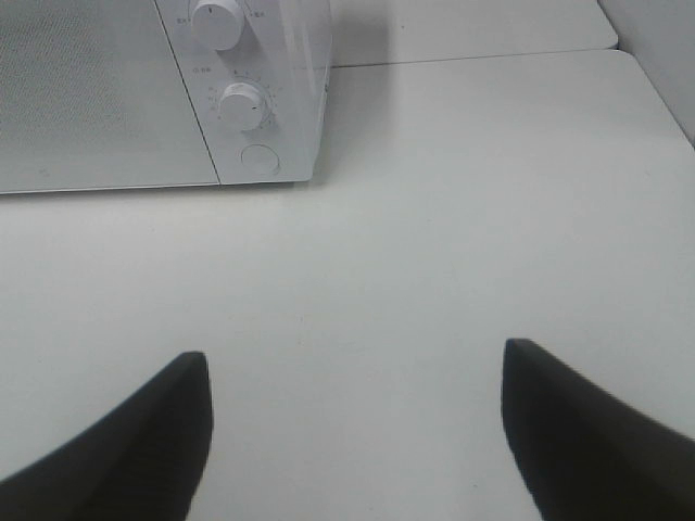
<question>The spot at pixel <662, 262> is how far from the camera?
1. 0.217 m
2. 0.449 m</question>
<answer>2. 0.449 m</answer>
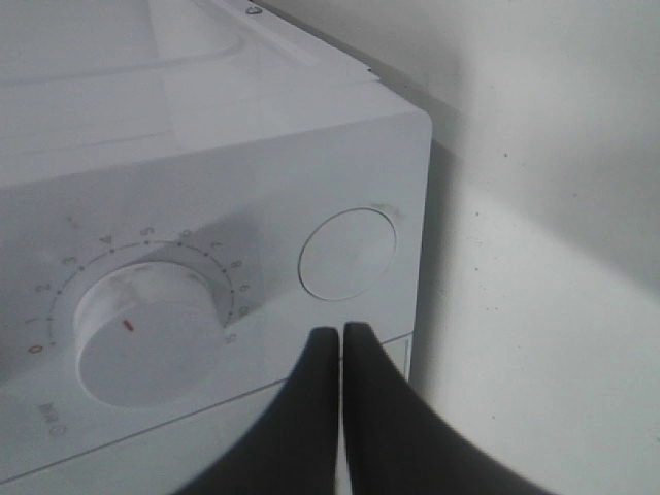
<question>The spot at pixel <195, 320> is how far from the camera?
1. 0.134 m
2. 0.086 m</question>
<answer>1. 0.134 m</answer>
